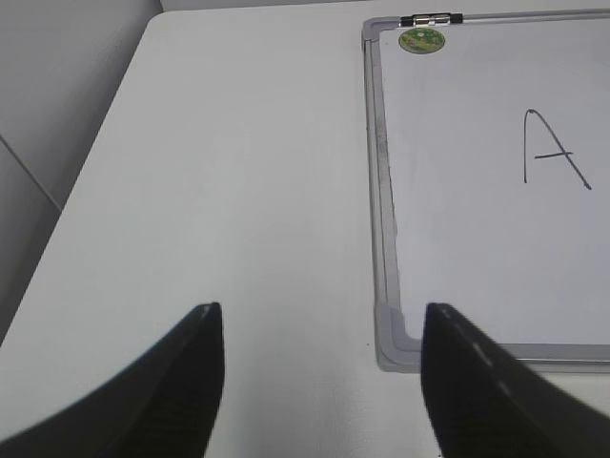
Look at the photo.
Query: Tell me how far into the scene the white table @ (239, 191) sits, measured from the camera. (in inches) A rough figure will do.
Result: approx. 18 inches
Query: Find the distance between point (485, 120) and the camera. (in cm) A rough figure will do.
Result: approx. 48 centimetres
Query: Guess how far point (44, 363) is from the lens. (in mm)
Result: approx. 357 millimetres
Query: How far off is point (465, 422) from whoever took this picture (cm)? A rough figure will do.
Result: approx. 9 centimetres
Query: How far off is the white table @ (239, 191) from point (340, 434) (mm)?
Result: approx. 233 millimetres
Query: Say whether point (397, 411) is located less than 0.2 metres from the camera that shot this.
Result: no
